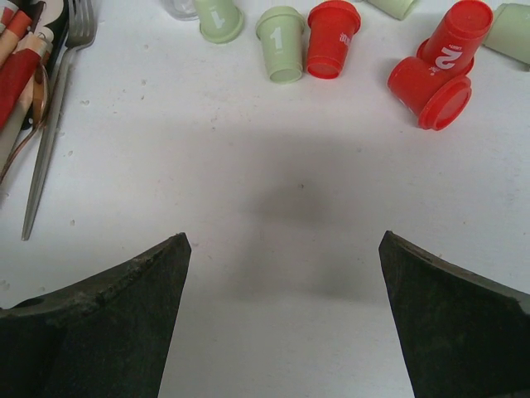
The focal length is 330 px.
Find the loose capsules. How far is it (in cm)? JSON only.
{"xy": [331, 46], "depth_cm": 21.3}
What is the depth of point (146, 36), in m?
0.272
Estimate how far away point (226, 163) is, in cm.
23.1
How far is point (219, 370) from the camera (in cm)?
19.6
